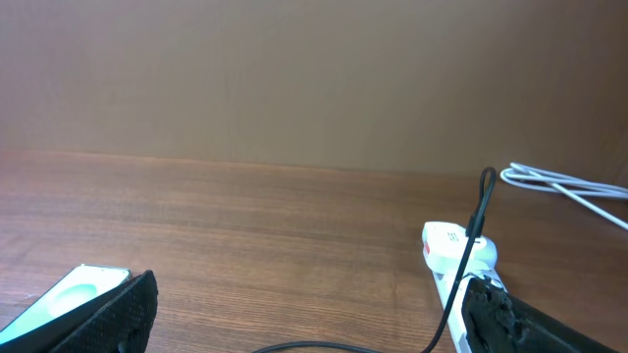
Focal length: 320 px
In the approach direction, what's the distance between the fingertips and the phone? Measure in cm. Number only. 18.6
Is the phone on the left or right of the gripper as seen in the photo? left
